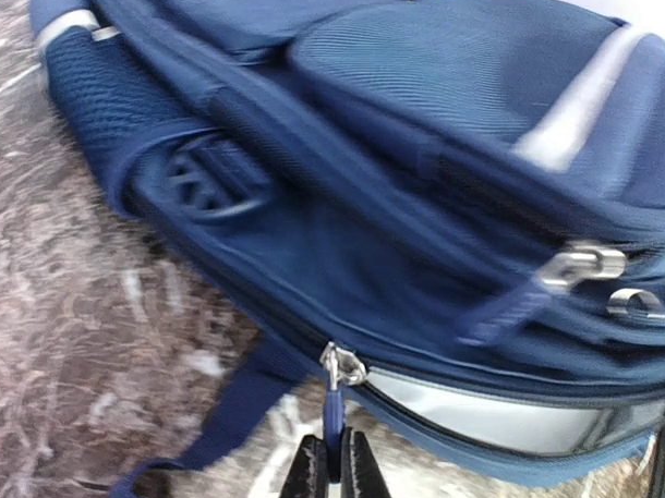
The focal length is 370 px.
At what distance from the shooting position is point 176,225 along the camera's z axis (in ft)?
0.335

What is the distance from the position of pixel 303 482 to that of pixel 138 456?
0.283 feet

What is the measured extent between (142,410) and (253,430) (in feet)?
0.146

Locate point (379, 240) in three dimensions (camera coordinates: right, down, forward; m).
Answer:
(0.012, -0.002, 0.093)

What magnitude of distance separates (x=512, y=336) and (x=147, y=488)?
0.136m

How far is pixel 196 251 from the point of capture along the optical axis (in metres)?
0.105

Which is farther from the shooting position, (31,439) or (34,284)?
(34,284)

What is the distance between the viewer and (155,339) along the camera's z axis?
13.4 centimetres

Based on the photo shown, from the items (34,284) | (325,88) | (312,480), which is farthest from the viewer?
(34,284)

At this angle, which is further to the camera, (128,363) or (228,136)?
(128,363)

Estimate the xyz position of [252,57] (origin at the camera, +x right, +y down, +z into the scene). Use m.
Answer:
(-0.028, -0.067, 0.116)

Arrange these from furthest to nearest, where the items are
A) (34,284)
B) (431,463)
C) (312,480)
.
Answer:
(431,463), (34,284), (312,480)

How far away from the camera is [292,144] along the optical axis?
0.095 meters

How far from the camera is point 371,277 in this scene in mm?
97

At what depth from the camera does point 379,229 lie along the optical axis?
0.295 feet

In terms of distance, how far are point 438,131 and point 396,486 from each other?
150mm

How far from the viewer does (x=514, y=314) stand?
7.7 cm

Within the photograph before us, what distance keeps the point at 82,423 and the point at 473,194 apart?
0.151 m

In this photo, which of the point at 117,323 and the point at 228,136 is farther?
the point at 117,323

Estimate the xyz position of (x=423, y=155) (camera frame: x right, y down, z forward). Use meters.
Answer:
(0.021, -0.021, 0.081)

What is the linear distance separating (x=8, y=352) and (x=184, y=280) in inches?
3.31

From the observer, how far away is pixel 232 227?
0.338 ft

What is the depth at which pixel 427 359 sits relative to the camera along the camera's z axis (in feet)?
0.309
